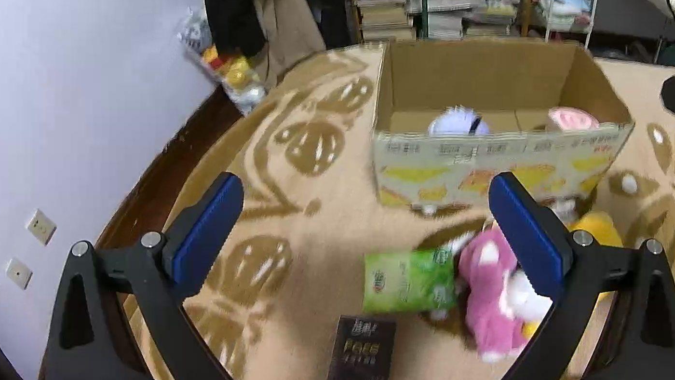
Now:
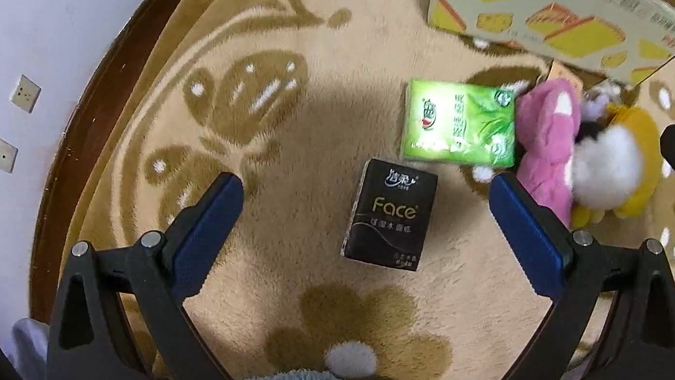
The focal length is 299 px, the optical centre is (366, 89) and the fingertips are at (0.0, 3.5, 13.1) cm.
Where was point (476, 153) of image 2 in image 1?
[421, 303]
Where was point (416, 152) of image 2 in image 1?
[373, 309]
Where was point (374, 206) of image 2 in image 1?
[345, 348]
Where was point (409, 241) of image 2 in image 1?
[376, 370]
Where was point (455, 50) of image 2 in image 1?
[406, 221]
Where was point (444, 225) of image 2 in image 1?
[406, 354]
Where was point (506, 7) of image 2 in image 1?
[438, 182]
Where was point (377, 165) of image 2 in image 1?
[345, 321]
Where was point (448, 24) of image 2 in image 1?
[397, 202]
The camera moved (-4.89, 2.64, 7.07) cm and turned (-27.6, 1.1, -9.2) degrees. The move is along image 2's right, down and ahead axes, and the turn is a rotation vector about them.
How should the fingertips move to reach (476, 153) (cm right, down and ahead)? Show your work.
Match in image 1: (421, 303)
Lens distortion: significant, but it mostly cancels in the depth
Corrected for the turn = (421, 303) rotated by (27.6, -1.1, 9.2) degrees = (387, 135)
Shift in x = 387 - 476 = -89 px
Pixels from centre = 387 - 366 = 21 px
Depth = (focal length * move right - pixels from centre * move ahead) / shift = (299 * (-4.89) - 21 * 7.07) / (-89) = (-1462.11 - 148.47) / (-89) = -1610.58 / (-89) = 18.1 cm
Right of the camera ≈ 7.1 cm
Down from the camera ≈ 4.1 cm
From the fingertips = (right, down, depth) - fingertips = (7.1, 4.1, 18.1) - (0.0, 3.5, 13.1) = (7.1, 0.6, 5.0) cm
Between the fingers? no
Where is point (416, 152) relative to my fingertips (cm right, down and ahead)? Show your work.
Match in image 1: (373, 309)
Lens distortion: too large to triangulate
Depth by eye ≈ 17.7 cm
Right of the camera ≈ 3.1 cm
Down from the camera ≈ 3.8 cm
From the fingertips = (right, down, depth) - fingertips = (3.1, 3.8, 17.7) - (0.0, 3.5, 13.1) = (3.1, 0.3, 4.6) cm
Between the fingers? no
